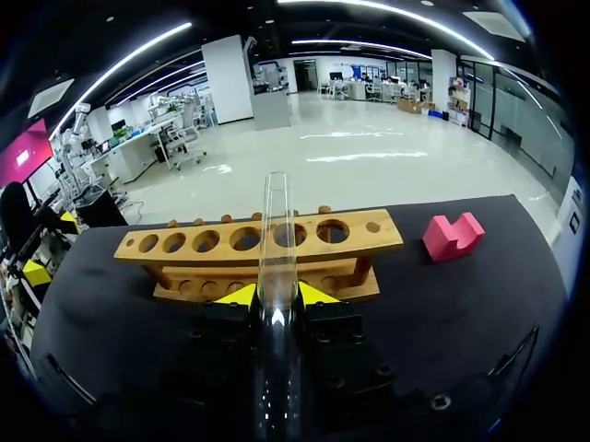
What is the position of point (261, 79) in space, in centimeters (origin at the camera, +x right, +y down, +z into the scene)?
(-60.8, -375.9, 445.5)

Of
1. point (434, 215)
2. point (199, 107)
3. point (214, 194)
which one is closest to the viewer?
point (434, 215)

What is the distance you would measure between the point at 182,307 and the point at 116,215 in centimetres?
187.3

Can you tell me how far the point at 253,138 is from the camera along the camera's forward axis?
10.271 feet

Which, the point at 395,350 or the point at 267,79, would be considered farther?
the point at 267,79

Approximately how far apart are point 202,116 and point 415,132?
4.961m

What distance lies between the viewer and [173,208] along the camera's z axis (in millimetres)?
1771

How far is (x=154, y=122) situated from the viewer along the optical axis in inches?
125.82

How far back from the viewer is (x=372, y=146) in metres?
2.409

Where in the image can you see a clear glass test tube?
(277, 240)

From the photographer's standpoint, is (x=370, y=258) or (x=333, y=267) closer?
(x=370, y=258)

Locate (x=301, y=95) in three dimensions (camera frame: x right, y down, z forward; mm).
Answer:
(594, -3808, 5362)

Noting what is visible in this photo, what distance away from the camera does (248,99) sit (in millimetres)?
4058

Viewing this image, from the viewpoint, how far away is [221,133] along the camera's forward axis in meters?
3.749

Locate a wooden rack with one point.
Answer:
(253, 248)

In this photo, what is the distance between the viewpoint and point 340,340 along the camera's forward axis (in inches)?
2.52

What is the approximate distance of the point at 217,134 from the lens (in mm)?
3745

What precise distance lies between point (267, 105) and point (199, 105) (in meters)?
2.243

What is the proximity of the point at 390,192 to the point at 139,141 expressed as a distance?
3978mm

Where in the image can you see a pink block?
(452, 236)
